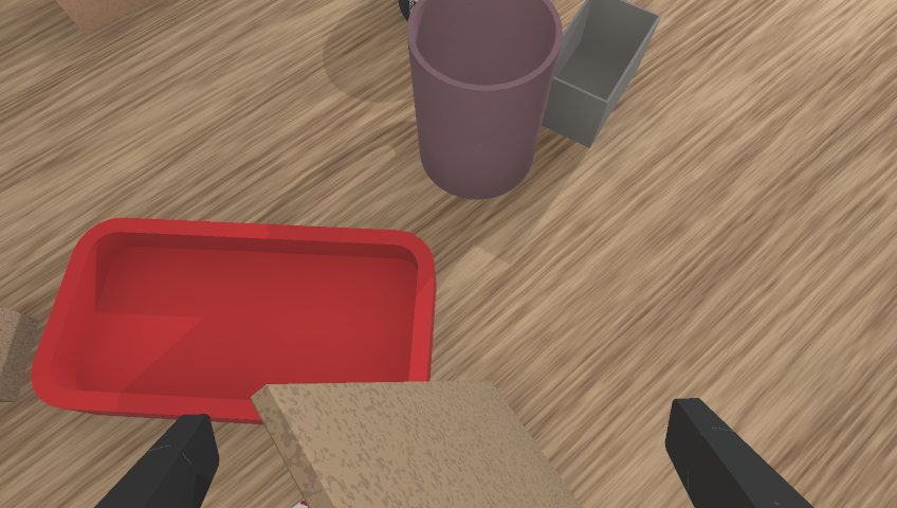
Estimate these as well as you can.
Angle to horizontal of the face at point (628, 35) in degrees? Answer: 90°
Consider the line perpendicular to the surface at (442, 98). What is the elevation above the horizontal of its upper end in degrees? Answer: 0°
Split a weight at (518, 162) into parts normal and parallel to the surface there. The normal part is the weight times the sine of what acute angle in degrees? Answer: 0°
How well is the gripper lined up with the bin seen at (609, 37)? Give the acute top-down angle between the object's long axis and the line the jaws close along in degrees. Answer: 57°
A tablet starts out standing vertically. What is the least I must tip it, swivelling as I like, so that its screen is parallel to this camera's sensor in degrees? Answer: 67°
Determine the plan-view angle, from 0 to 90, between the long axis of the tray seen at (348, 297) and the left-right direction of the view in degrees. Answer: 3°
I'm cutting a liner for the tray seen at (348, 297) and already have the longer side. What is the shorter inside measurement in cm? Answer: 8.4 cm
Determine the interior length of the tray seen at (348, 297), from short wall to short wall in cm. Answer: 17.7 cm
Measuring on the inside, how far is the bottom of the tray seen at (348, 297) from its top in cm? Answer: 2.0 cm
